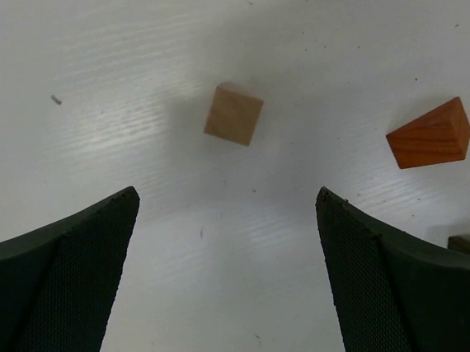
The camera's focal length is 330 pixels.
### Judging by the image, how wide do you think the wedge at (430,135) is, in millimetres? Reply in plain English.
Somewhere near 35 mm.

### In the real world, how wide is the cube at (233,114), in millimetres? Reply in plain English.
Somewhere near 29 mm.

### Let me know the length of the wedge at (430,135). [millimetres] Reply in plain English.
Around 55 mm, longest side.

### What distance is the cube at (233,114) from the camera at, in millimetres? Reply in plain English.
The cube at (233,114) sits about 192 mm away.

